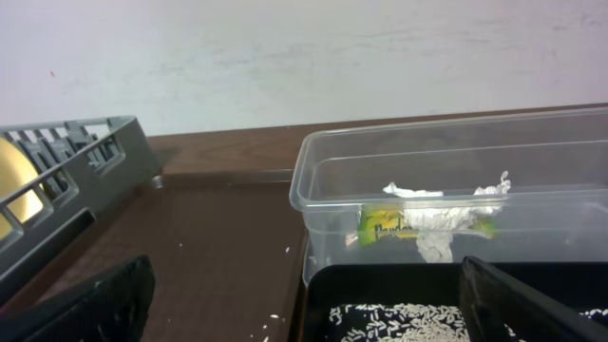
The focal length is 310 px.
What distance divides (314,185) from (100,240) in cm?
29.7

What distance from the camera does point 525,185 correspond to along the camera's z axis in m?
0.343

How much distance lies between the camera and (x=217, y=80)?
615 mm

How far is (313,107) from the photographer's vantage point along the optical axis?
0.608 meters

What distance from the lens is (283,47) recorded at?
0.561m

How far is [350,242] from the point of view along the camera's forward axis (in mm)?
248

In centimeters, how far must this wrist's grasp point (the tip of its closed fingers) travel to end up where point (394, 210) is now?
14.4

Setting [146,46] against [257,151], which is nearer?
[257,151]

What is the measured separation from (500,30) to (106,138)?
2.073ft

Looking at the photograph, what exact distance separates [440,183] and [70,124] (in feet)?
2.044

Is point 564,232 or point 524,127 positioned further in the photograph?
point 524,127

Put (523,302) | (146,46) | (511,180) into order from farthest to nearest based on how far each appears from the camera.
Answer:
(146,46) > (511,180) > (523,302)

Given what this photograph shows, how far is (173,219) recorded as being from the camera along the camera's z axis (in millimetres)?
411

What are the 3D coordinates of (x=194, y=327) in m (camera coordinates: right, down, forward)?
(-0.094, 0.139, 0.270)

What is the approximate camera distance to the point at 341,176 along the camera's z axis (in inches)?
14.00

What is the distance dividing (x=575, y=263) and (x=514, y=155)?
0.137 meters

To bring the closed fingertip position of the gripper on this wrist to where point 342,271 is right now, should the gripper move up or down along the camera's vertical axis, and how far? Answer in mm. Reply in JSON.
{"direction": "down", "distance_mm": 49}

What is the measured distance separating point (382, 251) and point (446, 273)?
0.052 metres

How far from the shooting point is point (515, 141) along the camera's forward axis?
313 mm

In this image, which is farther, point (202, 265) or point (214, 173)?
point (214, 173)

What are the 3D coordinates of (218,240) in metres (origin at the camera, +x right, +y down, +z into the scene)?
(-0.097, 0.084, 0.362)

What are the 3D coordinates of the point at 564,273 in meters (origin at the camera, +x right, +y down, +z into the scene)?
(0.191, 0.075, 0.221)

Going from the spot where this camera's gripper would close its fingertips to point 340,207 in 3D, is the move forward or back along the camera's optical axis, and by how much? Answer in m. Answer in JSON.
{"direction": "forward", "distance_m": 0.129}

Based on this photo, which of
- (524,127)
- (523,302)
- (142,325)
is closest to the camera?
(523,302)

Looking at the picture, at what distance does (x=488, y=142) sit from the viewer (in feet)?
1.043

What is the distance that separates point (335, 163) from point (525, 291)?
27.7 centimetres

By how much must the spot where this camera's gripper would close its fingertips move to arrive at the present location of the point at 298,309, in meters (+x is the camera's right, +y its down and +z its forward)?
(-0.002, 0.088, 0.175)
